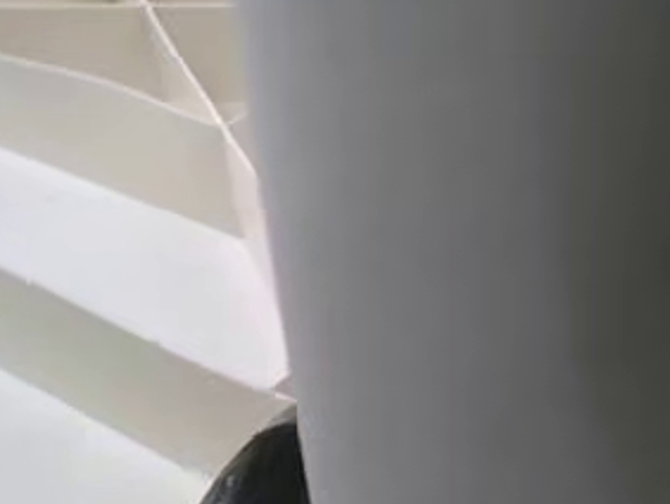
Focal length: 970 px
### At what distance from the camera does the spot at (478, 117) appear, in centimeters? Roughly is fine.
5 cm

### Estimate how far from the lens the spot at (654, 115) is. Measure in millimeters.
42 mm

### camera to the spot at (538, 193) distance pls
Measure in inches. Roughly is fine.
2 in

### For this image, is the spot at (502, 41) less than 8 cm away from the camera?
yes

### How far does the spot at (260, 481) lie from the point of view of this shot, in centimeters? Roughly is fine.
7 cm

